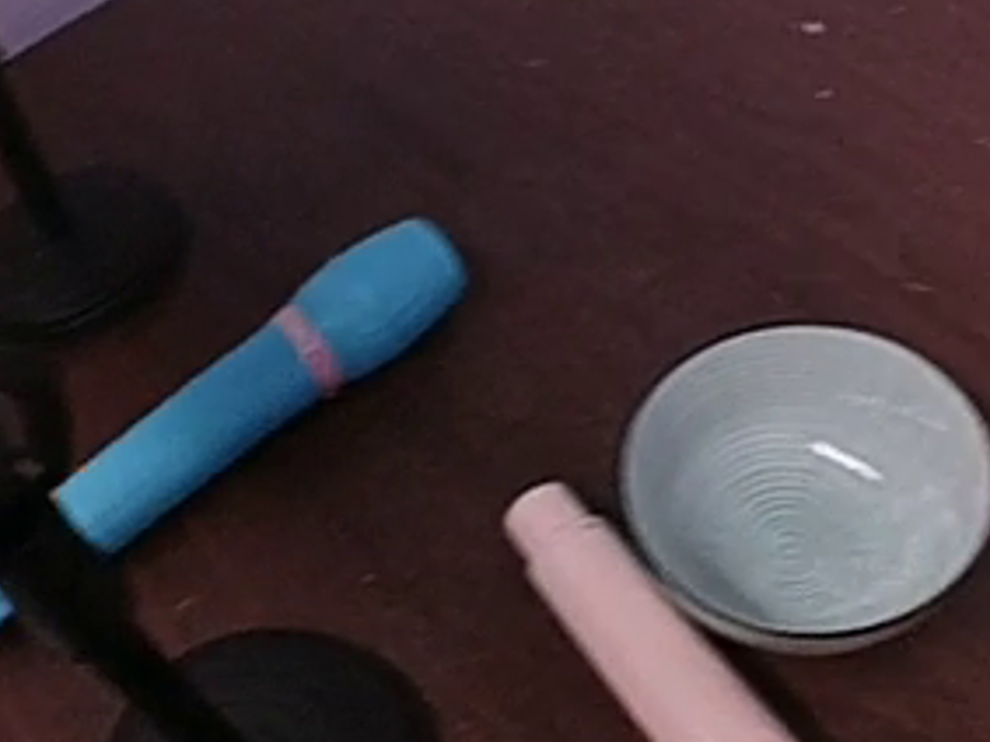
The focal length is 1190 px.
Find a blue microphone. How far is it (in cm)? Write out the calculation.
Pixel: (376, 299)
Edge pixels: (236, 348), (288, 423)
Apparent span = √((288 − 236)² + (423 − 348)²) = 91 px
Actual span ≈ 3.4 cm
Distance from the camera = focal length × actual span ÷ apparent span = 1190 × 3.4 ÷ 91 = 44.5 cm
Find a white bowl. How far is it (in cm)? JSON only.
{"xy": [809, 474], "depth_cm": 38.6}
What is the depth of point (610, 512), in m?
0.408
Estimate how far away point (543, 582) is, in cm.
37.1
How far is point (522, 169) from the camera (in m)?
0.527
